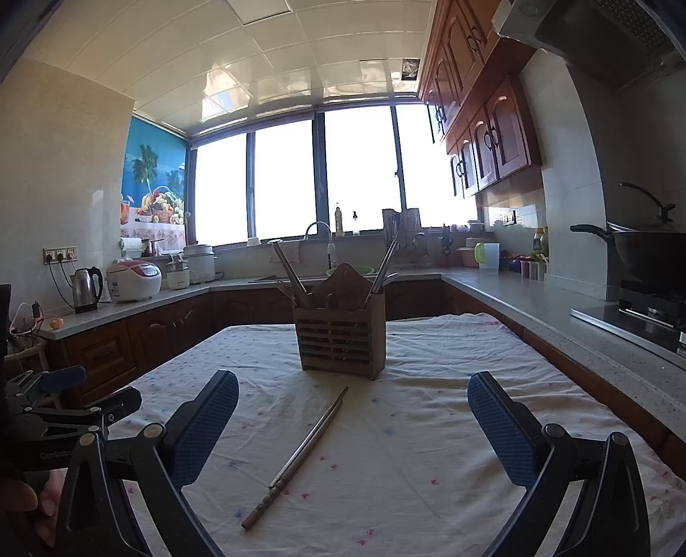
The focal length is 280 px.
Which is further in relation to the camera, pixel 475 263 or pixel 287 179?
pixel 287 179

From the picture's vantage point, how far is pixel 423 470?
20.6 centimetres

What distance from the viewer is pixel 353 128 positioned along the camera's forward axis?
7.052 feet

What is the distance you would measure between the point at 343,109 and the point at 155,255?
1974 millimetres

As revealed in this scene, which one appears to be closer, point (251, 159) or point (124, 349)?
point (124, 349)

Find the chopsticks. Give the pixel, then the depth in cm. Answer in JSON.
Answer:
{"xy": [301, 455], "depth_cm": 24.3}

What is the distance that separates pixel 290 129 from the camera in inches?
87.60

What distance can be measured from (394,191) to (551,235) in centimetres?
150.6

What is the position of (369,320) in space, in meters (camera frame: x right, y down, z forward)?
(0.041, 0.063, 0.413)

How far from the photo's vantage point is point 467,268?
1592 mm

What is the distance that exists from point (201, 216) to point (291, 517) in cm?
273.0

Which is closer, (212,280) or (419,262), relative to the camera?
(419,262)

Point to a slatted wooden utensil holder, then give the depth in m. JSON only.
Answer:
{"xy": [342, 339], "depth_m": 0.438}

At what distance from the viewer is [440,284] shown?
1443mm

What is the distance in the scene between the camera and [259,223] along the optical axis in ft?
7.689

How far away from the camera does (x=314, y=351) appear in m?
0.465

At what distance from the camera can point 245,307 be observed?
1.617 meters

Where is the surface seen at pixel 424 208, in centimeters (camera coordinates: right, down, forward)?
(65.5, -56.8, 212.1)

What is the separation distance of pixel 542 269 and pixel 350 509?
111.4cm
